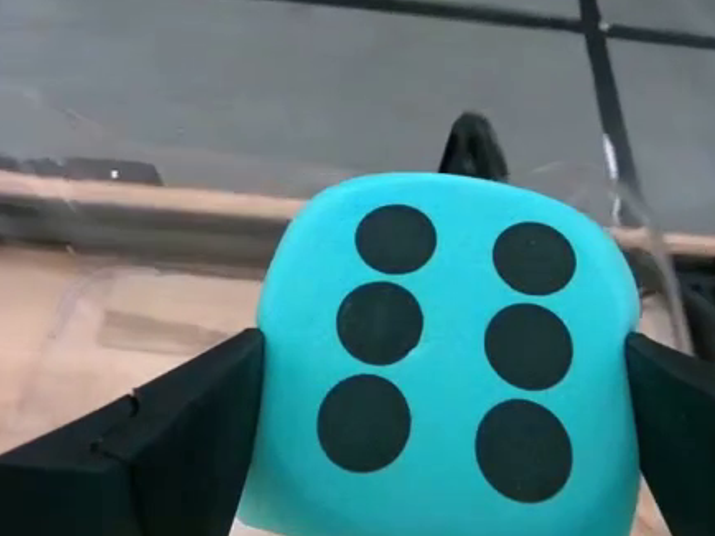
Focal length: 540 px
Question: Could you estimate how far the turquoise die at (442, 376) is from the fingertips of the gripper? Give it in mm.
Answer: It measures 12 millimetres.

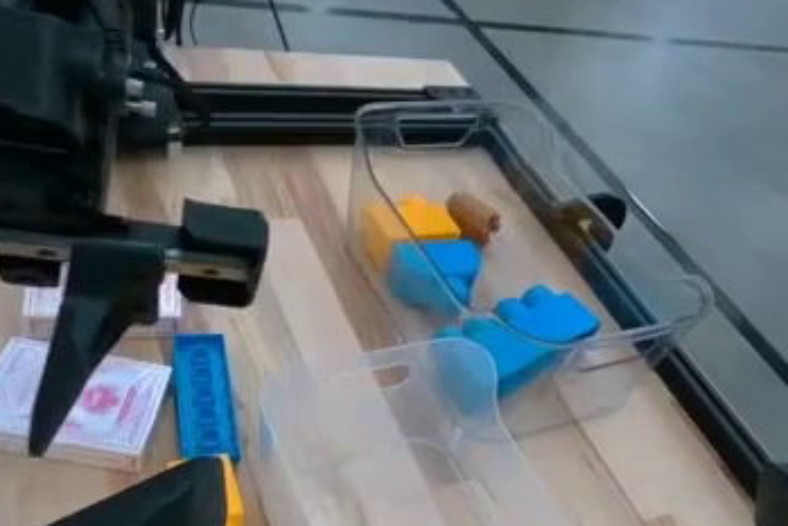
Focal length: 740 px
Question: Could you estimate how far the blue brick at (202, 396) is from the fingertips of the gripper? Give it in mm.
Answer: It measures 360 millimetres.

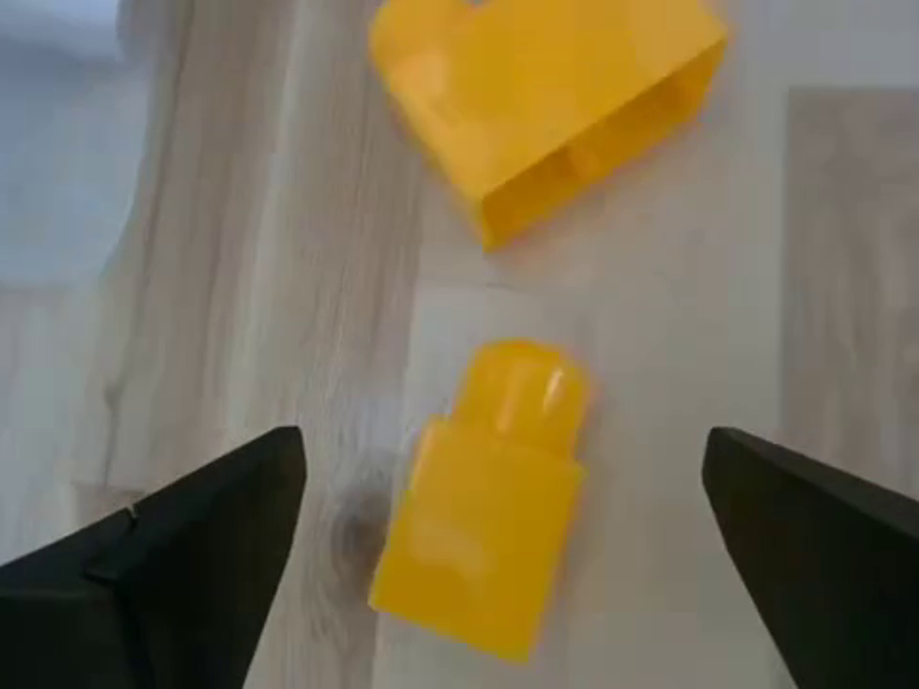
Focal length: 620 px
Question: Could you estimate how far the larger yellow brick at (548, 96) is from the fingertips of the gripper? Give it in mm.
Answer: It measures 73 millimetres.

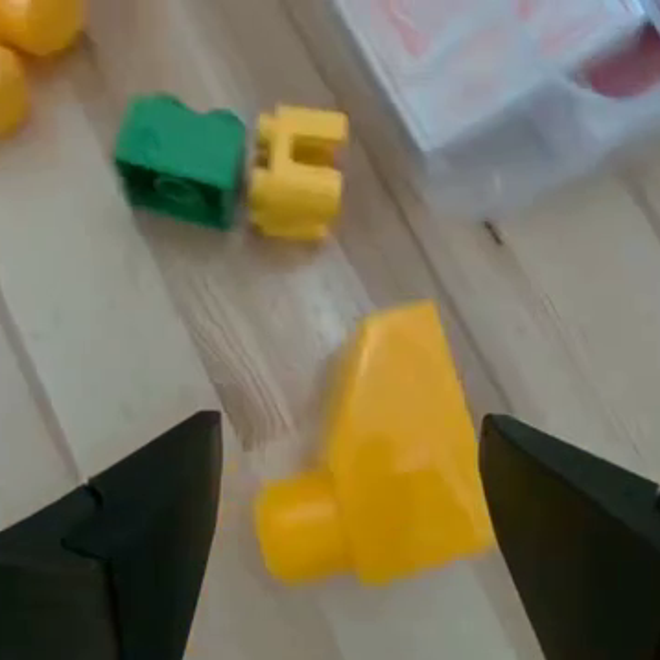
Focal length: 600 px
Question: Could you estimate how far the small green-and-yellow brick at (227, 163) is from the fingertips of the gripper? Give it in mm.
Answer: It measures 84 millimetres.

